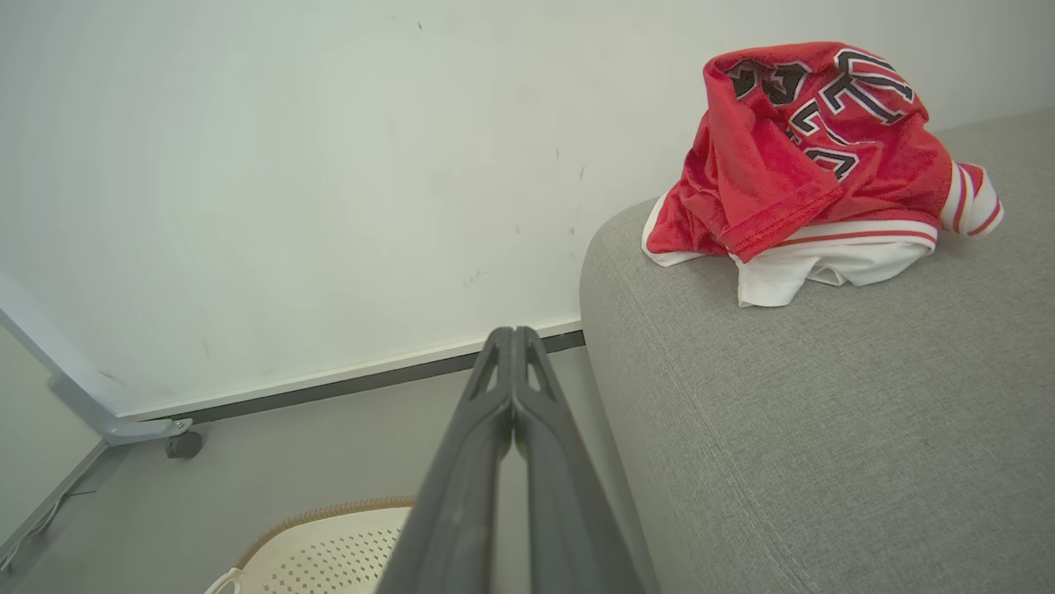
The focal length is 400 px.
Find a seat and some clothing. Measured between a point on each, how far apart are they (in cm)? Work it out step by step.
Seat: pixel (784, 428), depth: about 22.5 cm
Clothing: pixel (812, 170), depth: about 26.1 cm
Difference across the image: about 17.0 cm
Depth difference = 26.1 - 22.5 = 3.6 cm
Total distance = sqrt(difference across the image^2 + depth difference^2) = sqrt(17.0^2 + 3.6^2) = 17.4 cm
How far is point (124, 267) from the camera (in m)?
0.68
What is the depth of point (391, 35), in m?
0.52
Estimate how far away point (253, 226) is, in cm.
65.5
